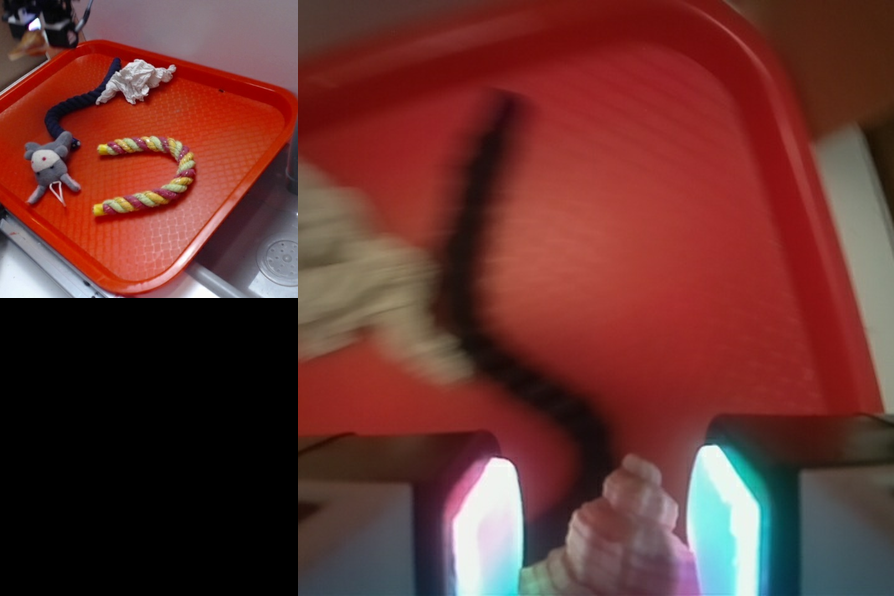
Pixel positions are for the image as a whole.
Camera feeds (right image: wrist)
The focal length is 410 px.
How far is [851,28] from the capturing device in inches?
4.96

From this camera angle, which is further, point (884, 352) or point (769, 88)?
point (884, 352)

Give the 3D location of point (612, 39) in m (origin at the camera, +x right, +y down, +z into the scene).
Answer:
(0.006, -0.096, 0.149)

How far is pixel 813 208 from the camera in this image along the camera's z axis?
156 mm

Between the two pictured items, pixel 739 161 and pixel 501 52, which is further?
pixel 739 161

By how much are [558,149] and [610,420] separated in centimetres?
10.3

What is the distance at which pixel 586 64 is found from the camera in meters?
0.150

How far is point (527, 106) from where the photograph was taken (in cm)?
14.6

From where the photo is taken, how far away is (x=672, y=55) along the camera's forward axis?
0.156m

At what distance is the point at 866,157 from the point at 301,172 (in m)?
0.229

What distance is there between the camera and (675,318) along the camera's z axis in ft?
0.530

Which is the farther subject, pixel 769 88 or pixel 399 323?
pixel 769 88

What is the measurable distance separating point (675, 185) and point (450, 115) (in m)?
0.086

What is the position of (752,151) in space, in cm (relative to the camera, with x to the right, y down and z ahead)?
(6.3, -5.9, 16.4)

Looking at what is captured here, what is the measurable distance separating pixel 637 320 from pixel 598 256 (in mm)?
28

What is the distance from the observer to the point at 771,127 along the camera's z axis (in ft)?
0.509

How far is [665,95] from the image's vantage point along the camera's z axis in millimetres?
157
